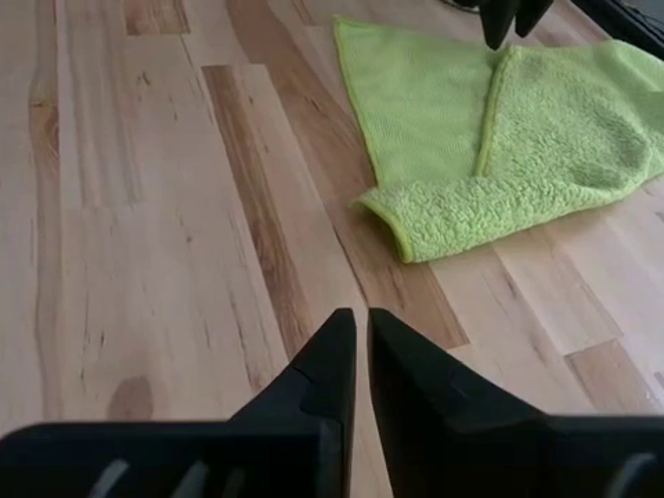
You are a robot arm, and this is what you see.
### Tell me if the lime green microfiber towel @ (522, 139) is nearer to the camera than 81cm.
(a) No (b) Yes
(b)

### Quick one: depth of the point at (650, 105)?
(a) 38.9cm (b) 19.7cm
(a)

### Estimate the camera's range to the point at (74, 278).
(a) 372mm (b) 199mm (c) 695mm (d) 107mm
(b)

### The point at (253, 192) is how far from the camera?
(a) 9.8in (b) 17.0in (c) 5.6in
(a)

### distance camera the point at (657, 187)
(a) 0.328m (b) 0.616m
(a)

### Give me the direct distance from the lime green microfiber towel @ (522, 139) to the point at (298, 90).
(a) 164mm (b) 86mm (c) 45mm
(a)

